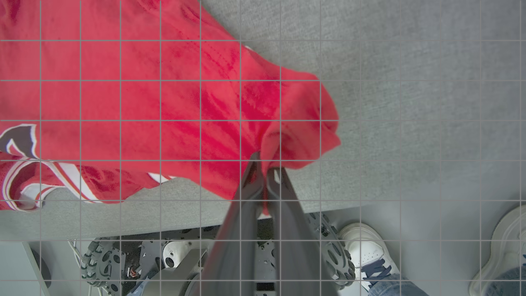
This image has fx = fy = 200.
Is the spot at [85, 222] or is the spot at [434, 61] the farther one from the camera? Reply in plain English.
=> Depth comparison of the spot at [85, 222] and the spot at [434, 61]: the farther is the spot at [85, 222].
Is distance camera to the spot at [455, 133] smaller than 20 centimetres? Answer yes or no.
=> yes
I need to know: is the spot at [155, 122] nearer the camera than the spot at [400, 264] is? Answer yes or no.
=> yes
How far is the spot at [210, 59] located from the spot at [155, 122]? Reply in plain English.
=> From the spot at [210, 59] to the spot at [155, 122] it is 6.4 centimetres.
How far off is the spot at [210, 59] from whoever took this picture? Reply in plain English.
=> Along the camera's viewing axis, the spot at [210, 59] is 13.3 centimetres out.
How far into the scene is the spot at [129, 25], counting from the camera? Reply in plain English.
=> The distance between the lens and the spot at [129, 25] is 13.8 centimetres.
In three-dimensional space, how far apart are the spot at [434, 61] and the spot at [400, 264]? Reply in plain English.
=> As the crow flies, the spot at [434, 61] to the spot at [400, 264] is 57.4 centimetres.
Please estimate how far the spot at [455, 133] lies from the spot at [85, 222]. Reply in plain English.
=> The segment joining the spot at [455, 133] and the spot at [85, 222] has a length of 35.9 centimetres.
